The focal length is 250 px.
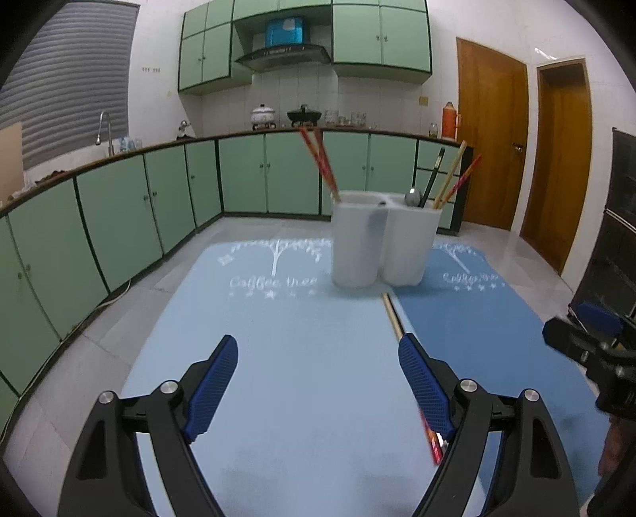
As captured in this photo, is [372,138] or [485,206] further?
[485,206]

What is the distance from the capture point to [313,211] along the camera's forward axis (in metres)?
2.003

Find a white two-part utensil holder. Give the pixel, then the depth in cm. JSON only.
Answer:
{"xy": [377, 241], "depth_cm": 31.5}

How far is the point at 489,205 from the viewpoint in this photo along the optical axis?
2101mm

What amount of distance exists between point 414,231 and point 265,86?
8.273ft

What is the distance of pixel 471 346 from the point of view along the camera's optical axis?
0.803 ft

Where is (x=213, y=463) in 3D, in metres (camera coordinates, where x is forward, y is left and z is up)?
(0.136, 0.084, -0.155)

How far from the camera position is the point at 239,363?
0.759ft

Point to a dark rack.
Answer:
(620, 239)

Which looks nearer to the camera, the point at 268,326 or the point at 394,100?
the point at 268,326

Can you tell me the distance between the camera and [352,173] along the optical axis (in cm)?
177.0

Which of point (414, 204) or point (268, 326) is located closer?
point (268, 326)

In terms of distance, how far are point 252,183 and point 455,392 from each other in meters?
2.149

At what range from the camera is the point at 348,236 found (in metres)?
0.307

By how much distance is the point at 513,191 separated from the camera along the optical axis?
1.926 m

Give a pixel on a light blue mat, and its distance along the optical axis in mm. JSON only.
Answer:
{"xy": [278, 378], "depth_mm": 219}

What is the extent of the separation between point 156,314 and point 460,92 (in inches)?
116.77

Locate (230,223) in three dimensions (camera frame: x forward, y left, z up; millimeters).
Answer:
(2009, 762, 409)

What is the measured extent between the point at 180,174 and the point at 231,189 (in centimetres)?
61.5

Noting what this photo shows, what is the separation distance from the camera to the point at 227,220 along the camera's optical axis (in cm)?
209.3

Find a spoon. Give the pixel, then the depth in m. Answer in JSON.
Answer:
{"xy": [412, 197], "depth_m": 0.341}
